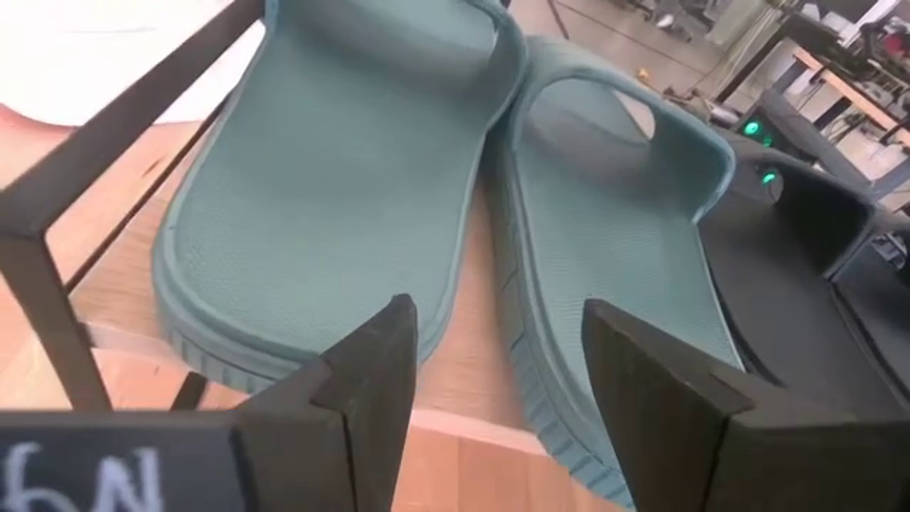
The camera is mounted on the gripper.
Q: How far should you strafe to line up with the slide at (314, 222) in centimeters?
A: 5 cm to the left or so.
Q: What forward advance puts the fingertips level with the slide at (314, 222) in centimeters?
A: Roughly 4 cm ahead of the tips.
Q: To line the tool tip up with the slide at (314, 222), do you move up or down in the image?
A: The gripper should go up.
